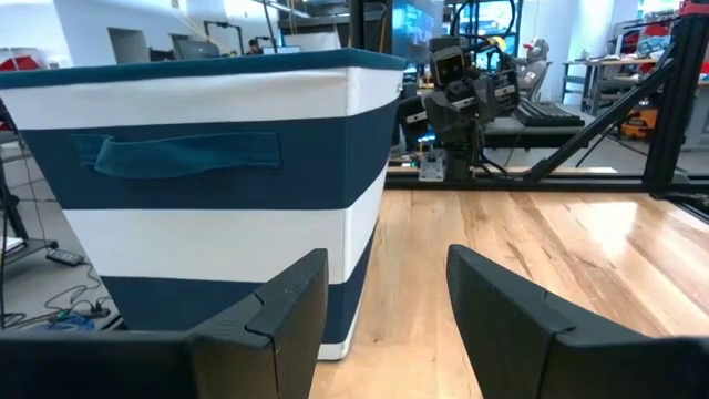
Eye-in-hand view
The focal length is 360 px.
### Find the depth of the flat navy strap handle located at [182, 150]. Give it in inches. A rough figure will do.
About 10 inches from the camera.

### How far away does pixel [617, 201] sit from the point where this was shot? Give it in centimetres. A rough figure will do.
I'd say 64 centimetres.

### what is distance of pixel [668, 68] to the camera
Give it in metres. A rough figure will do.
I'd estimate 0.59 metres.

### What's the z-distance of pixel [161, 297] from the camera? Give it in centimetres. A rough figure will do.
31 centimetres from the camera.

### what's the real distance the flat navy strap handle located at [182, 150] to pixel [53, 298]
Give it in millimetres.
2198 millimetres or so.

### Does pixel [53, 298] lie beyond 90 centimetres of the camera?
Yes

